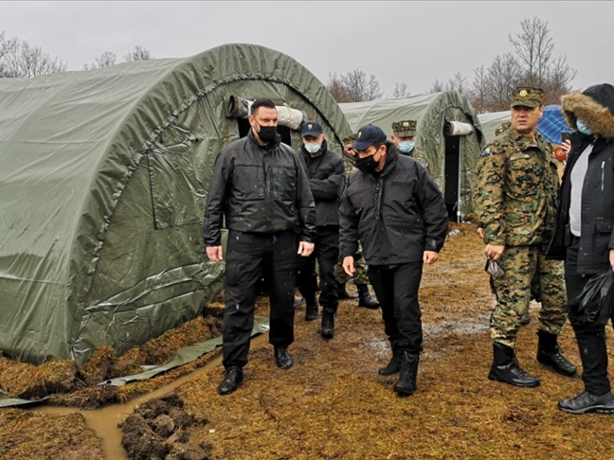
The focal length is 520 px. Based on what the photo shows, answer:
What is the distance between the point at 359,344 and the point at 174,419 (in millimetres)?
1999

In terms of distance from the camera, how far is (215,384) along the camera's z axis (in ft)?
13.1

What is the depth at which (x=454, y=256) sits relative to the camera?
910 cm

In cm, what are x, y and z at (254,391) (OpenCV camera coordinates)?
(-40, 121, 387)

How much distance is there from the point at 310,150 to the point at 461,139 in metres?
7.73

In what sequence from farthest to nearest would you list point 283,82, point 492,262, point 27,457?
1. point 283,82
2. point 492,262
3. point 27,457

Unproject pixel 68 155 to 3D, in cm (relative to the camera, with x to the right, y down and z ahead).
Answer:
(-219, -68, 468)

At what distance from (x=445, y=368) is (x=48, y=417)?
9.79 ft

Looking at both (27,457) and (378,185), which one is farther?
(378,185)

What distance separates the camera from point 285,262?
407cm

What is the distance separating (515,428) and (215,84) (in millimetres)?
4332

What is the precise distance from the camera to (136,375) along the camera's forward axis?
4168mm

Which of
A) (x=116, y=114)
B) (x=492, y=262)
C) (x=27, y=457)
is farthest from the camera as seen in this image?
(x=116, y=114)

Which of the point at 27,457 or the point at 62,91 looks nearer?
the point at 27,457

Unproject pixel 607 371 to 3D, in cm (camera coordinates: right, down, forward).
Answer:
(208, 98, 366)

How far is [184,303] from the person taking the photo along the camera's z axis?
17.0 ft

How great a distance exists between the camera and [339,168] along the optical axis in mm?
5388

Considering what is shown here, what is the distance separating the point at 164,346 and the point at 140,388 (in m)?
0.76

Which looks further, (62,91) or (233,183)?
(62,91)

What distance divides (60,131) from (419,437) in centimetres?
421

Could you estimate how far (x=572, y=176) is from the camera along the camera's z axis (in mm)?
3401

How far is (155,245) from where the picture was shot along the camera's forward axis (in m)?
4.97

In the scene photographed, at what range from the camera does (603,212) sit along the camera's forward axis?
10.3ft
